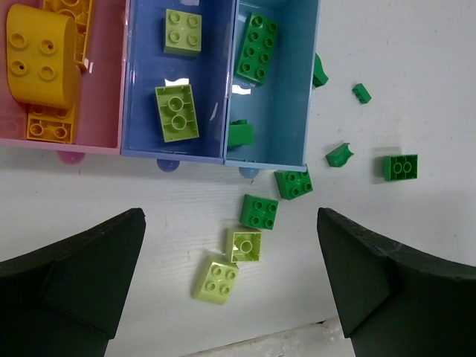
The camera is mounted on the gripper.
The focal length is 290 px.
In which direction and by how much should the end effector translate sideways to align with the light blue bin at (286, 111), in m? 0.052m right to line up with the light blue bin at (286, 111).
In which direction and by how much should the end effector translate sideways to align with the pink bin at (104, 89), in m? 0.113m left to line up with the pink bin at (104, 89).
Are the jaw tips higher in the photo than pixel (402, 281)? Yes.
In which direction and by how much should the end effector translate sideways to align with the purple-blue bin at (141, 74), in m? 0.083m left to line up with the purple-blue bin at (141, 74).
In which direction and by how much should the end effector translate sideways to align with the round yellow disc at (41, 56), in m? 0.122m left to line up with the round yellow disc at (41, 56).
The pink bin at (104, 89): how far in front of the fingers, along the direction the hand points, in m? Still 0.143m.
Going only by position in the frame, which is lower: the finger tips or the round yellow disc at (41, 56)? The finger tips are lower in the frame.
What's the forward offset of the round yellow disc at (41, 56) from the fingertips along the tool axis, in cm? Roughly 9.9cm ahead of the tips.
